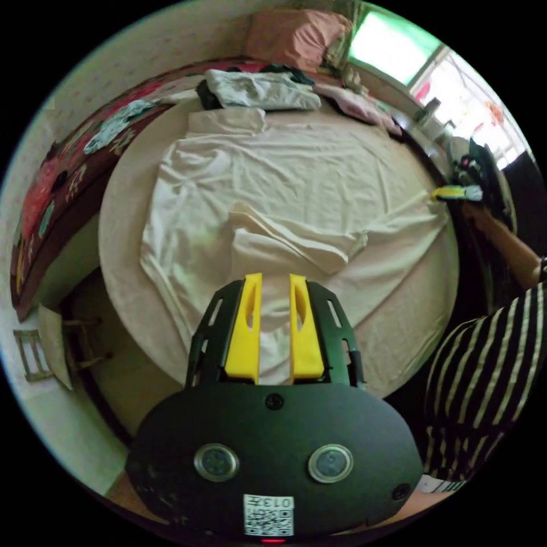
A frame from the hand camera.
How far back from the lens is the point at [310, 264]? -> 8.3 inches.
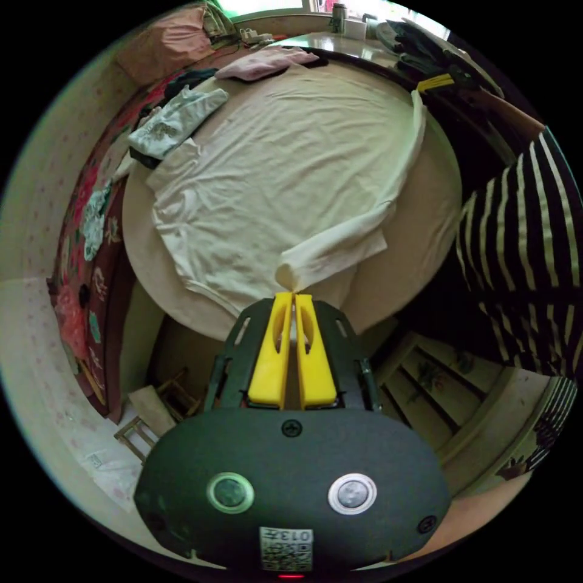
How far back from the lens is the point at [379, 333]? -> 39.5 inches.
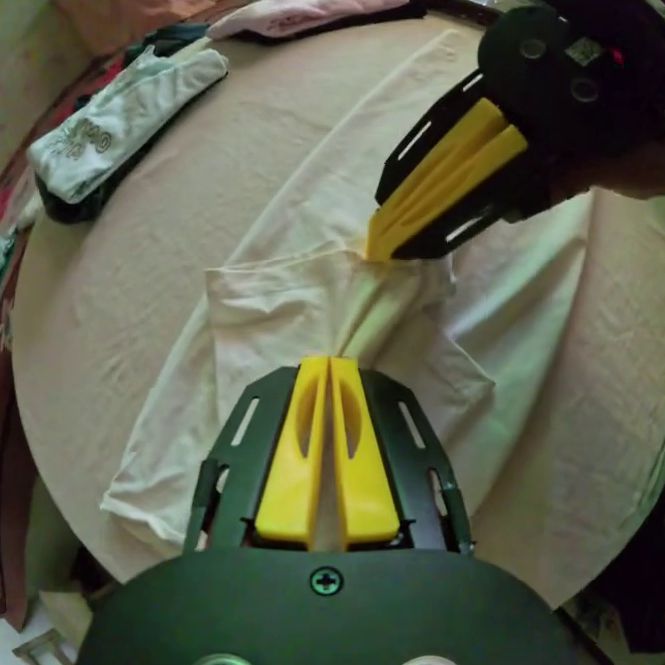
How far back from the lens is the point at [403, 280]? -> 6.9 inches.
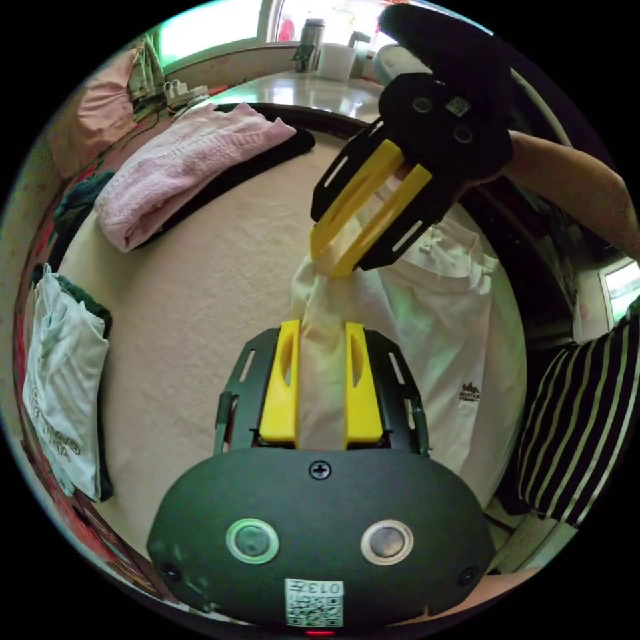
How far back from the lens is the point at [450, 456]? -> 6.7 inches.
